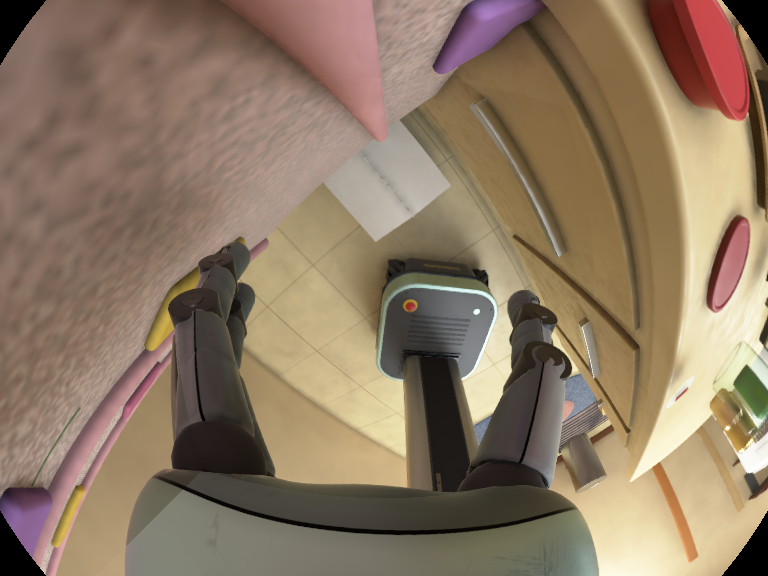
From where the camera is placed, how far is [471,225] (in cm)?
99.9

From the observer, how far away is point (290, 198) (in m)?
0.398

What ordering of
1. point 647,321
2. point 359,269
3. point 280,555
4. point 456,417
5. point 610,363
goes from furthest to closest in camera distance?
point 359,269 > point 456,417 > point 610,363 > point 647,321 > point 280,555

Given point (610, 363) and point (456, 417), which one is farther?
point (456, 417)

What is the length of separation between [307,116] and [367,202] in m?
0.712

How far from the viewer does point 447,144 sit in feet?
2.711

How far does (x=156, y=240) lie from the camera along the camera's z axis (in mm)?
99

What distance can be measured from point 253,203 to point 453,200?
2.836 ft

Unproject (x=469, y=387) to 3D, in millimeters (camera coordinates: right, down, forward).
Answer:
(501, 583, 1441)

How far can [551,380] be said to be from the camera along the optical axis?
0.066m

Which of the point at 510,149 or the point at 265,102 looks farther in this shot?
the point at 510,149

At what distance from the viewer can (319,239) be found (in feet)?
3.417

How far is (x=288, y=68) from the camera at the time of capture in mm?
72

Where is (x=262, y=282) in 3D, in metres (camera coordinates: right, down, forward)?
(-0.556, -0.025, 1.140)

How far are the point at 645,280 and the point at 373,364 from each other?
1.265 metres

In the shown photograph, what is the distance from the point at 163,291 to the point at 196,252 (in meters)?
0.045

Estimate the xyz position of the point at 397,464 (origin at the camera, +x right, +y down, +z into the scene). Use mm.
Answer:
(104, 1359, 1750)

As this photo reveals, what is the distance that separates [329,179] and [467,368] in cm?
88.1

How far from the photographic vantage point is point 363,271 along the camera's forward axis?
3.626 feet

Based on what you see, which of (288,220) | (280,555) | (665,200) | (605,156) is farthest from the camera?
(288,220)

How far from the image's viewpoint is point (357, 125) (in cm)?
27.1

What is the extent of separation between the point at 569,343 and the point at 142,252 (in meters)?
1.169
